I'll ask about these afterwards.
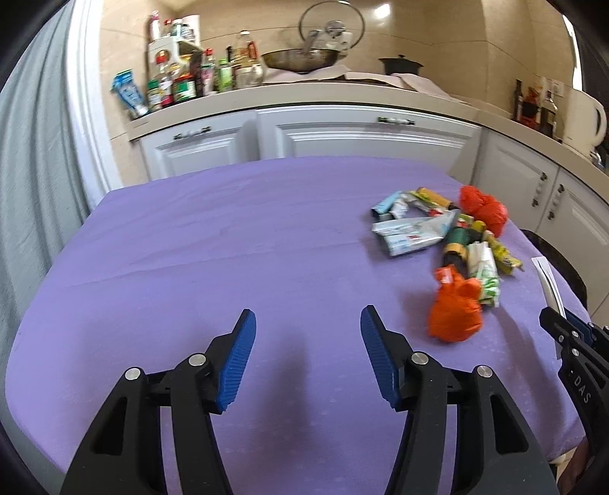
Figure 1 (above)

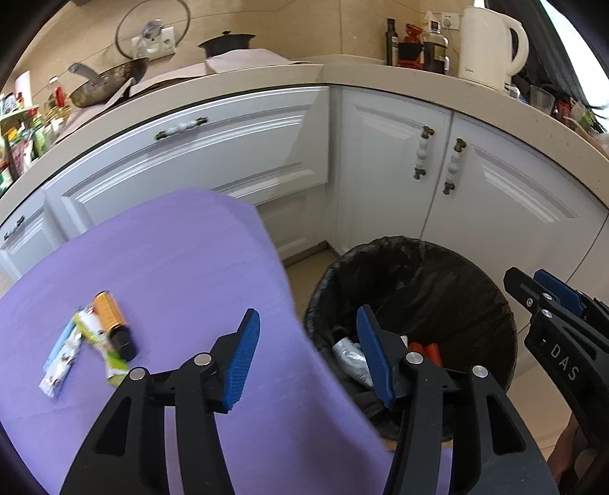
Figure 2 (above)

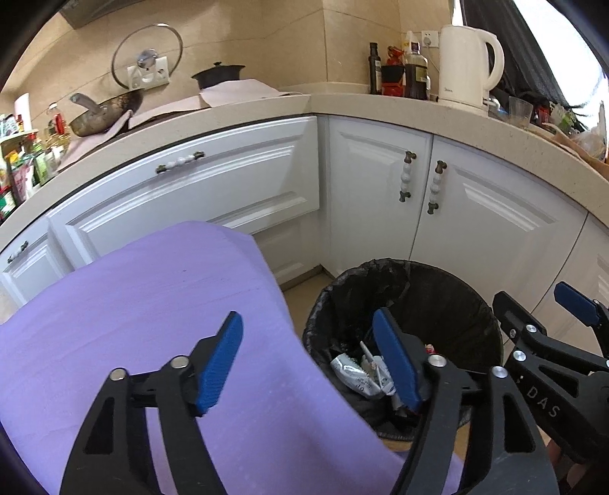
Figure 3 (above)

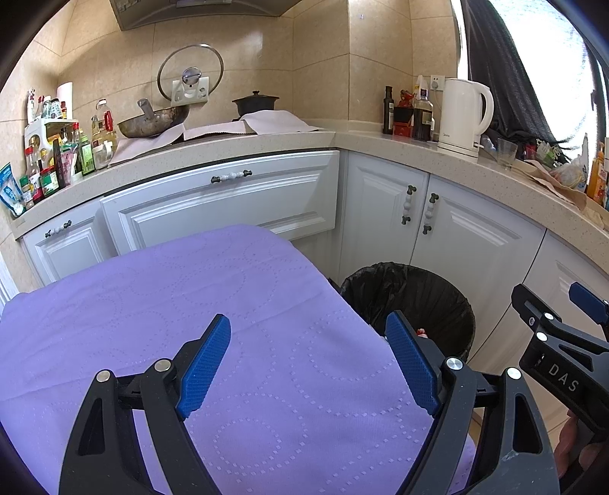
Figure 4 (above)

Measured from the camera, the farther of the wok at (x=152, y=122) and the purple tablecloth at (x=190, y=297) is the wok.
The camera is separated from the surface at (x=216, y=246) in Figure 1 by 0.242 m.
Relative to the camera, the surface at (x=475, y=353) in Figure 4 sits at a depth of 0.519 m.
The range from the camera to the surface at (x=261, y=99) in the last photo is 0.789 m.
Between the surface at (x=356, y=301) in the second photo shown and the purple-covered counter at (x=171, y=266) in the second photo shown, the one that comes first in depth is the purple-covered counter at (x=171, y=266) in the second photo shown.
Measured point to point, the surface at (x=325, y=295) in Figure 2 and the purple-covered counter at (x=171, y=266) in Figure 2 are 0.178 m apart.
